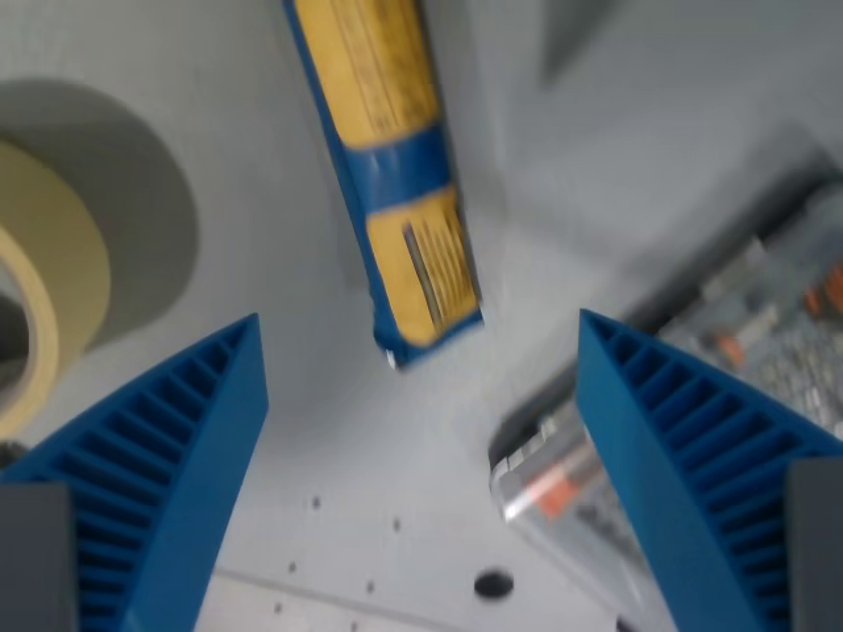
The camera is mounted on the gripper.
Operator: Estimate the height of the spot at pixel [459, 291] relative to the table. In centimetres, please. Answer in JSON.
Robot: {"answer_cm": 2.4}
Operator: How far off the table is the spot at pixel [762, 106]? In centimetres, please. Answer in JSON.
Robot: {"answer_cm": 0.0}
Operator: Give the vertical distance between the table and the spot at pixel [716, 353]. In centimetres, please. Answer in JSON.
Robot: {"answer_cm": 1.6}
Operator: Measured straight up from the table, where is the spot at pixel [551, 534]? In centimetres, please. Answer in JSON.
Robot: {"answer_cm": 1.9}
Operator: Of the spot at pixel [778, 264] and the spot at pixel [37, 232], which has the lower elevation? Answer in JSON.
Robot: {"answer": "spot at pixel [778, 264]"}
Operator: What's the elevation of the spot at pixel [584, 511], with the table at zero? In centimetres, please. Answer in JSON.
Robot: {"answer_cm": 1.8}
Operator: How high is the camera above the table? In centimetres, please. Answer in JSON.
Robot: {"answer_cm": 27.7}
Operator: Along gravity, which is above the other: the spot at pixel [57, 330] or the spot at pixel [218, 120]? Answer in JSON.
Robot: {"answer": "spot at pixel [57, 330]"}
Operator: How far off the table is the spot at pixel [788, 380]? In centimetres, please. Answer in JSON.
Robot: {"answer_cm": 1.7}
